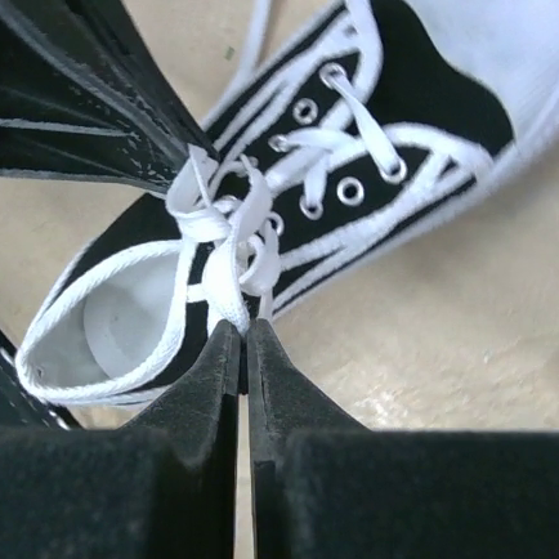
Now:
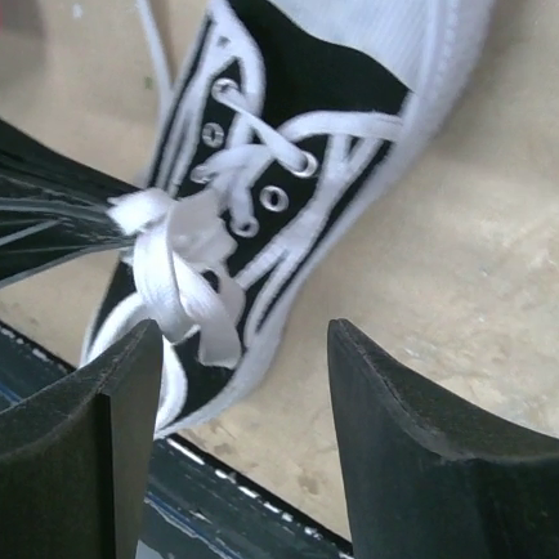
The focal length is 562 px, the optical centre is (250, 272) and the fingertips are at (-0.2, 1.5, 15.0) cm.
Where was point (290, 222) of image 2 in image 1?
[358, 219]
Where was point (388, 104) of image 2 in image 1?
[491, 144]
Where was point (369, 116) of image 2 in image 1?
[473, 147]
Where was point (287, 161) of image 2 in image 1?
[381, 160]
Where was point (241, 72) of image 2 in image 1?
[357, 66]
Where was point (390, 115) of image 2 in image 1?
[489, 155]
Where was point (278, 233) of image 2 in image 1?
[342, 226]
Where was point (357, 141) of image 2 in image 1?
[453, 166]
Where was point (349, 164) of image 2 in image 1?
[436, 185]
